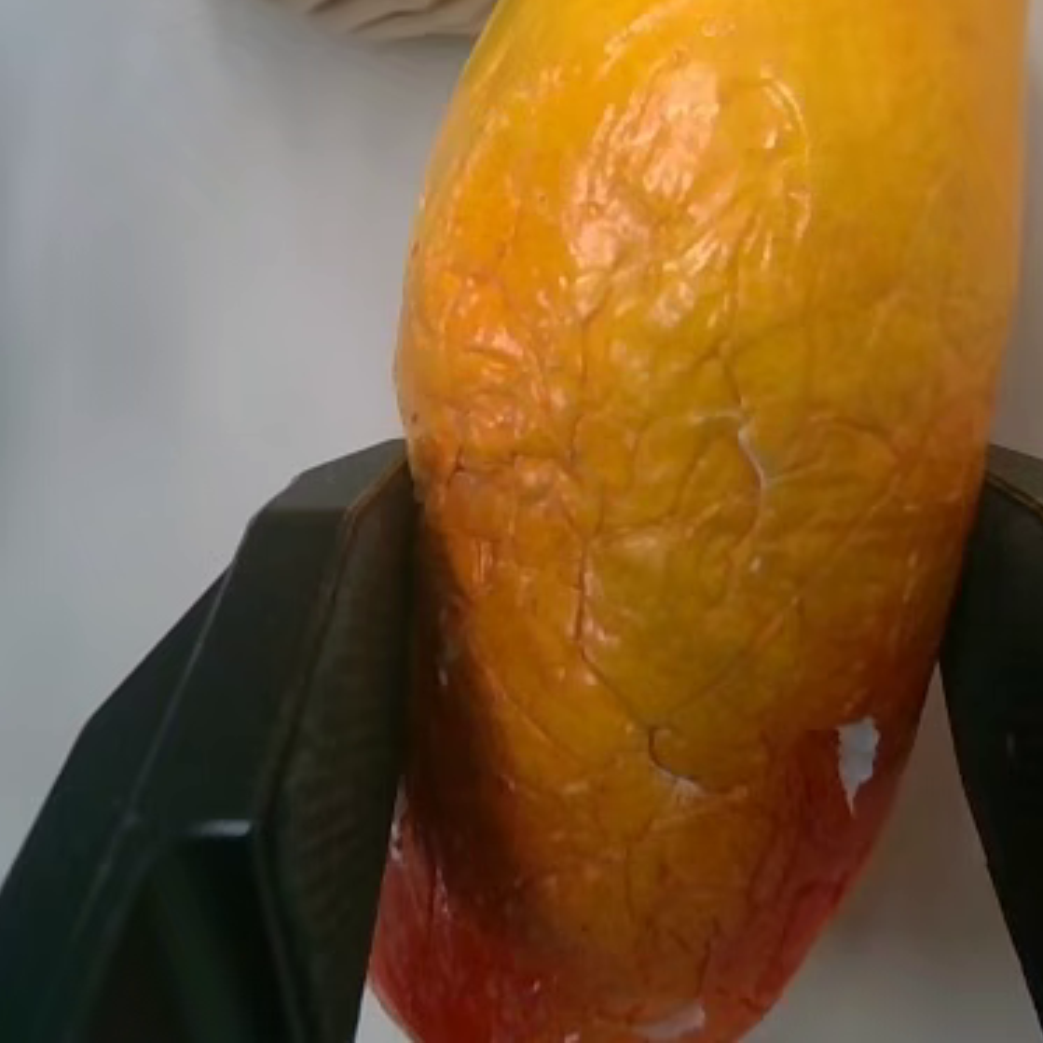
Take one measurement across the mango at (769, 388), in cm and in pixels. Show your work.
Actual span ≈ 4.2 cm
Edge pixels: (397, 372), (994, 398)
Span in the image = sqrt((994 - 397)^2 + (398 - 372)^2) = 598 px
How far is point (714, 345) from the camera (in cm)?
6.8
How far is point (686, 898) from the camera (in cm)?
7.4
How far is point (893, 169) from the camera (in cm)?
6.9
